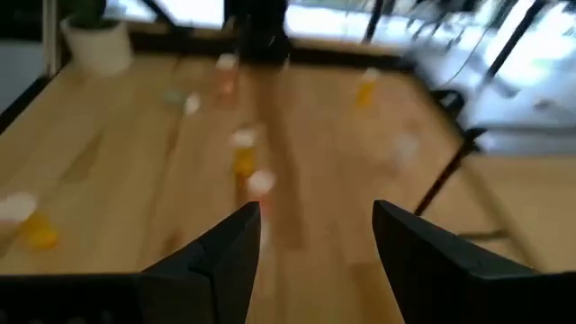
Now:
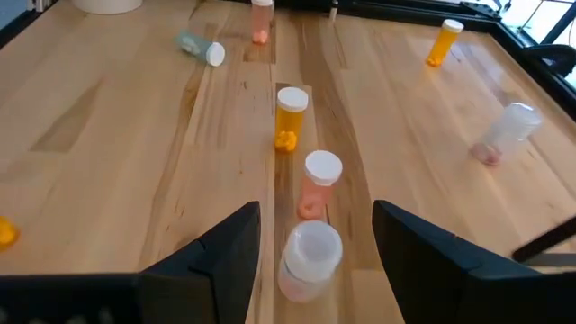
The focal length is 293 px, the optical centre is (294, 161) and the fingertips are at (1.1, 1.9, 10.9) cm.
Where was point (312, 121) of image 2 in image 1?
[265, 151]
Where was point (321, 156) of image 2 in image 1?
[271, 176]
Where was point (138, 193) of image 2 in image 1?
[135, 210]
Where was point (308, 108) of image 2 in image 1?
[262, 142]
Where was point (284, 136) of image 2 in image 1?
[242, 163]
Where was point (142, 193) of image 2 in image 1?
[138, 209]
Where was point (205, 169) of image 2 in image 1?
[184, 190]
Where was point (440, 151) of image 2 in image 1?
[357, 167]
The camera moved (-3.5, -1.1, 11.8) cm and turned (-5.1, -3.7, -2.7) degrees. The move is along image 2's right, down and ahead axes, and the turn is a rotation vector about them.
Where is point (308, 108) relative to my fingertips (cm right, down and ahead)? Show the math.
Same point in image 1: (262, 142)
Lens distortion: small
Corrected for the turn = (262, 142) rotated by (5.1, 3.7, 2.7) degrees = (282, 115)
Shift in x = 282 − 308 = -26 px
Pixels from centre = 282 − 294 = -12 px
Depth = (focal length × move right − pixels from centre × move ahead) / shift = (293 × (-3.5) − (-12) × 11.8) / (-26) = (-1025.5 − (-141.6)) / (-26) = -883.9 / (-26) = 34.0 cm
Right of the camera = (x − centre x) × depth / focal length = (308 − 294) × 34.0 / 293 = 1.6 cm
Down from the camera = (y − centre y) × depth / focal length = (108 − 161) × 34.0 / 293 = -6.2 cm
From the fingertips = (right, down, depth) − fingertips = (1.6, -6.2, 34.0) − (1.1, 1.9, 10.9) = (0.5, -8.1, 23.1) cm
Between the fingers? no
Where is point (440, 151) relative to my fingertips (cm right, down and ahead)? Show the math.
Same point in image 1: (357, 167)
Lens distortion: small
Corrected for the turn = (357, 167) rotated by (5.1, 3.7, 2.7) degrees = (377, 144)
Shift in x = 377 − 440 = -63 px
Pixels from centre = 377 − 294 = 83 px
Depth = (focal length × move right − pixels from centre × move ahead) / shift = (293 × (-3.5) − 83 × 11.8) / (-63) = (-1025.5 − 979.4) / (-63) = -2004.9 / (-63) = 31.8 cm
Right of the camera ≈ 16.0 cm
Down from the camera ≈ -1.1 cm
From the fingertips = (right, down, depth) − fingertips = (16.0, -1.1, 31.8) − (1.1, 1.9, 10.9) = (14.9, -3.0, 20.9) cm
Between the fingers? no
